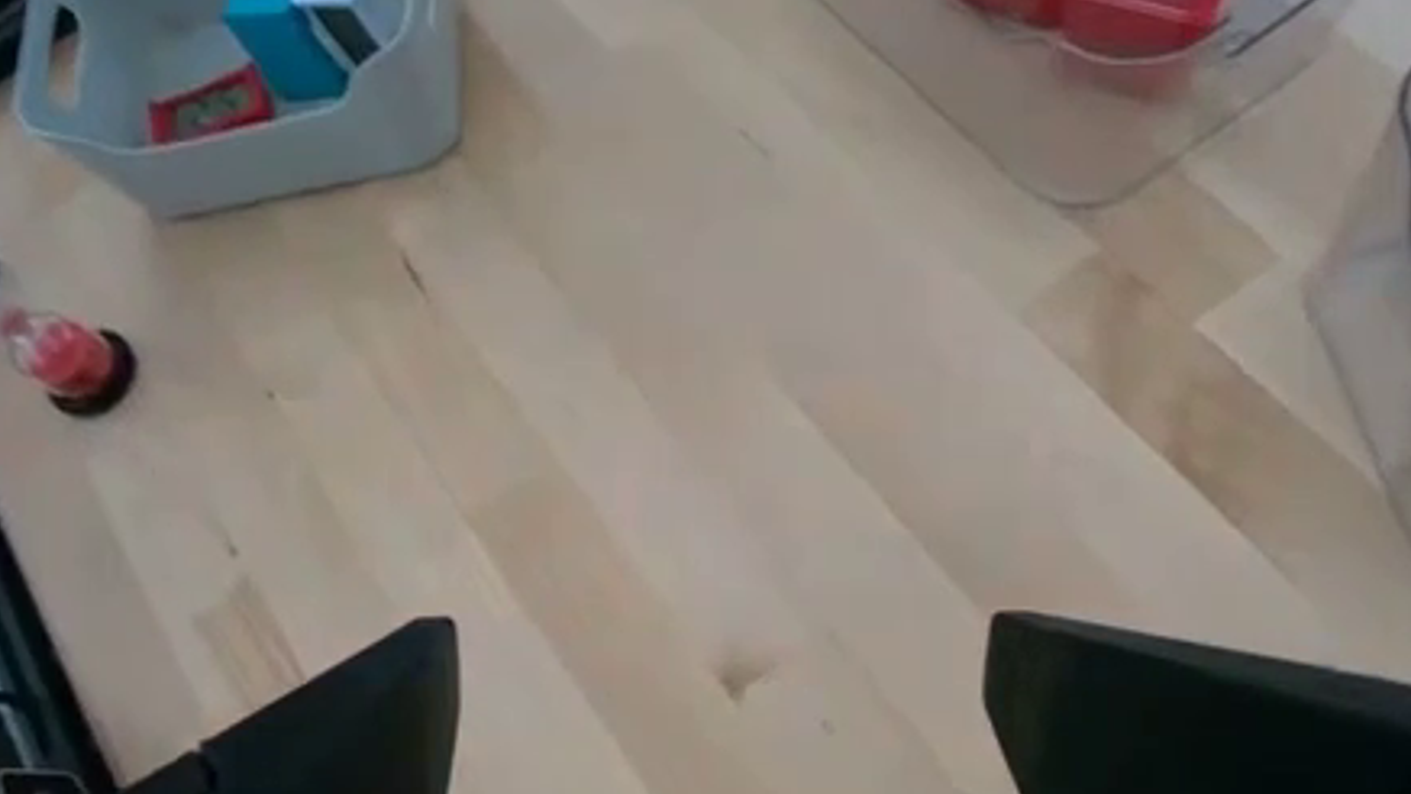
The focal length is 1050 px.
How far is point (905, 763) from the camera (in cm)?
38.5
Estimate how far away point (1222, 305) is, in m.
0.416
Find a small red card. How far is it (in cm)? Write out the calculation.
Position in the image: (243, 91)
Endpoints: (154, 133), (265, 89)
Apparent size = sqrt((265 - 154)^2 + (133 - 89)^2) = 119 px
True size: about 6.5 cm
Distance from the camera = focal length * true size / apparent size = 1050 * 6.5 / 119 = 57.4 cm
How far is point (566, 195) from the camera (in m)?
0.500
